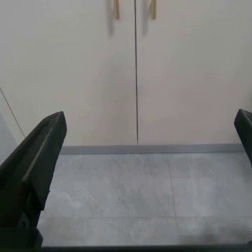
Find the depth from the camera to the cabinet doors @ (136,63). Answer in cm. 64.7 cm
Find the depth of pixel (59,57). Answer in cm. 63.8 cm
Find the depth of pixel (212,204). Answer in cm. 81.4 cm
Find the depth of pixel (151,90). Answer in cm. 71.3 cm
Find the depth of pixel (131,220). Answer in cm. 79.5 cm
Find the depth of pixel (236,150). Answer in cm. 97.3 cm
